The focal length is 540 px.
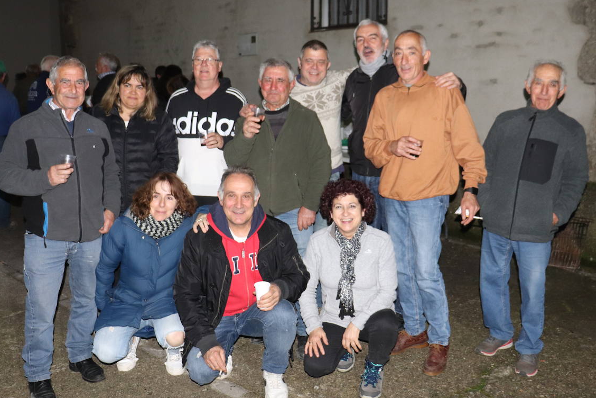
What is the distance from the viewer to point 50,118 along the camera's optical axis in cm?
320

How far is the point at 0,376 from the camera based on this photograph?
3.65 metres

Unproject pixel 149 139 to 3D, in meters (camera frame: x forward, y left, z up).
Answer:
(3.87, 1.05, 0.42)

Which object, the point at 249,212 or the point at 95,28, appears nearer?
the point at 249,212

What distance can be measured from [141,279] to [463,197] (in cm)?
215

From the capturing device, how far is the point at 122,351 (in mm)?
3517

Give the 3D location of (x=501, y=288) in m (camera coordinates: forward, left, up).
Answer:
(3.72, -1.41, -0.62)

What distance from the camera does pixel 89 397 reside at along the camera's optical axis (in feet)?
11.0

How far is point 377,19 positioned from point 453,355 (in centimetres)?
490

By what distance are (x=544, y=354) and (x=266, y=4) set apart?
6.65 m

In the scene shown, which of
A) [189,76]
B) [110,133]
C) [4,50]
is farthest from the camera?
[4,50]

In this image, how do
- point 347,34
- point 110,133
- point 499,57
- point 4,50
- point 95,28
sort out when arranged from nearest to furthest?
point 110,133
point 499,57
point 347,34
point 95,28
point 4,50

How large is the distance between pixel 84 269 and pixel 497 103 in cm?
478

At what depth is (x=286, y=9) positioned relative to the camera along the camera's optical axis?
8.22 meters

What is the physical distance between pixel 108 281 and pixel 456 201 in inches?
172

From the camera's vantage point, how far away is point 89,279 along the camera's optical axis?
3.45 meters

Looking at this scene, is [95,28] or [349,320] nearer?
[349,320]

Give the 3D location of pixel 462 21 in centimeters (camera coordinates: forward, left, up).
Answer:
(624, -193, 208)

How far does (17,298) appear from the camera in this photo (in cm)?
491

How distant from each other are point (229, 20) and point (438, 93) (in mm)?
6427

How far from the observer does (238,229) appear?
134 inches

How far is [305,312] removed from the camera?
3477 millimetres
